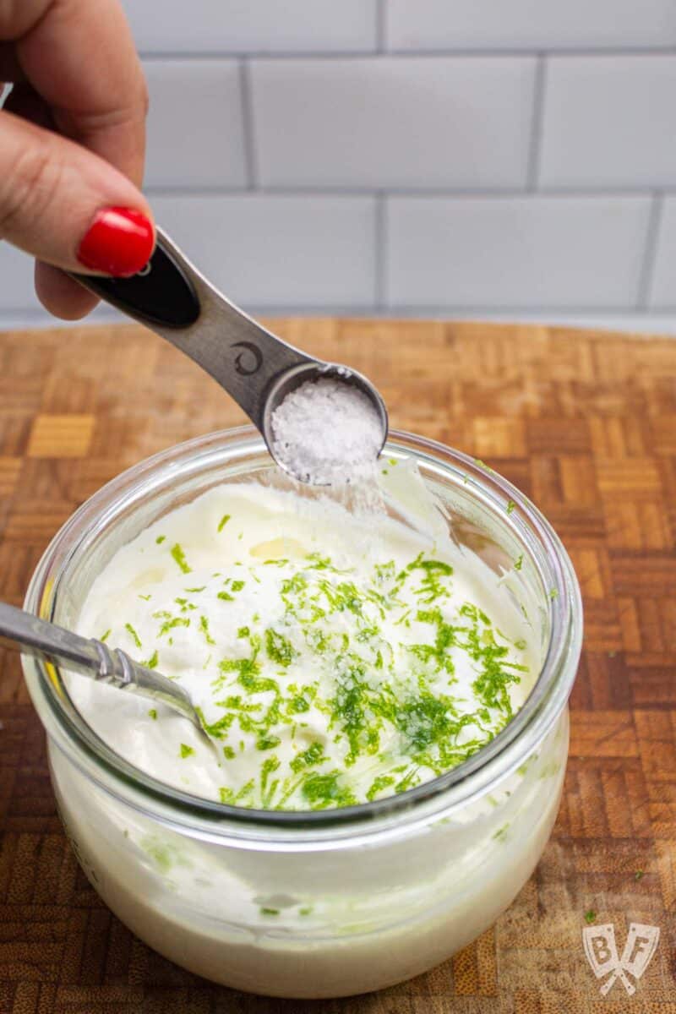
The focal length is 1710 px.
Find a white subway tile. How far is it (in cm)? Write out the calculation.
Location: (393, 122)
Opposite edges: (255, 122), (529, 120)
Apparent size = sqrt((529 - 255)^2 + (122 - 120)^2) = 274 px
Actual size ≈ 14.7 cm
Depth = focal length * actual size / apparent size = 1710 * 14.7 / 274 = 91.7 cm
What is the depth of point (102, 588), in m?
0.584
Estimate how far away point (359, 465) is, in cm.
56.4
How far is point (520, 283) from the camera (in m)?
1.015
